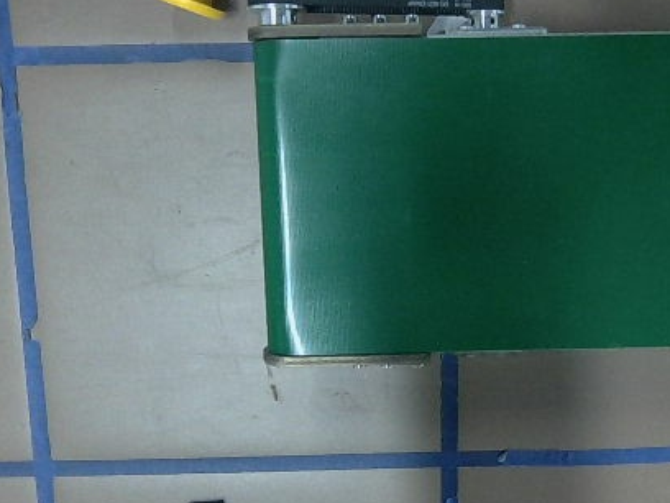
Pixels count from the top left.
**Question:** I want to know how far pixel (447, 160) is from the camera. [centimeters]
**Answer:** 35.1 centimeters.

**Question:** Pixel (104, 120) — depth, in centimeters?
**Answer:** 42.9 centimeters.

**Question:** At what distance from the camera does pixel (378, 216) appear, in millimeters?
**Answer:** 357 millimeters.

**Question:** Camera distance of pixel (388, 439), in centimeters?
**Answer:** 45.2 centimeters.

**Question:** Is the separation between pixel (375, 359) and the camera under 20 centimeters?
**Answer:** No.

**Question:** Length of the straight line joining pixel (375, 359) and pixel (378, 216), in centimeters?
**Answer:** 6.9 centimeters.

